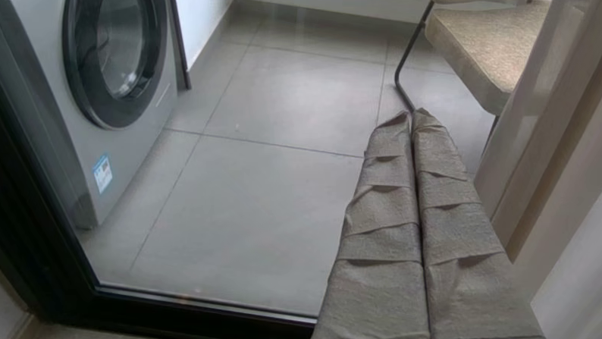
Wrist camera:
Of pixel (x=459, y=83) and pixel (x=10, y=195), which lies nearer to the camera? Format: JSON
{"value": "pixel (x=10, y=195)"}
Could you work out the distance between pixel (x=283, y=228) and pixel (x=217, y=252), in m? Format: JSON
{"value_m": 0.19}
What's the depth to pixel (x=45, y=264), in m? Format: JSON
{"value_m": 1.10}
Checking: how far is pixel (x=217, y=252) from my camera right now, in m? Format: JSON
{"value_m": 1.36}
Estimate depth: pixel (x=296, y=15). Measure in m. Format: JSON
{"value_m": 2.10}
